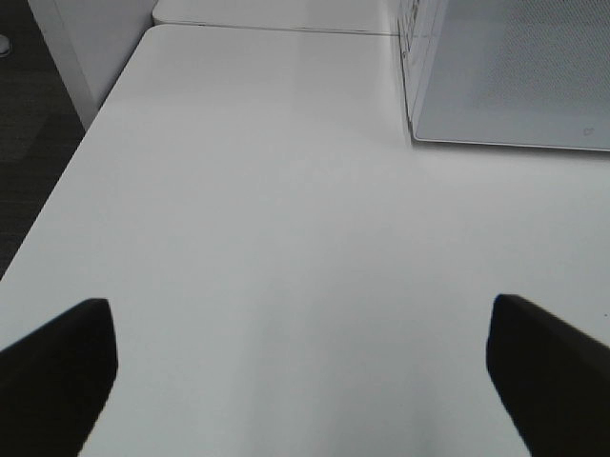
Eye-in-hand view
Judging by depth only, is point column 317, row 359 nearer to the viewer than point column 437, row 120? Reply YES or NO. YES
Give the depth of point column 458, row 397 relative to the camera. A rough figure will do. Its depth is about 13 inches.
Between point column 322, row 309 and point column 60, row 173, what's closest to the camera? Point column 322, row 309 is closer to the camera.
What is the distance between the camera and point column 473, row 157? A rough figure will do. Estimated at 19 inches.
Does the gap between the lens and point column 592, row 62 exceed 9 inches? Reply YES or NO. YES
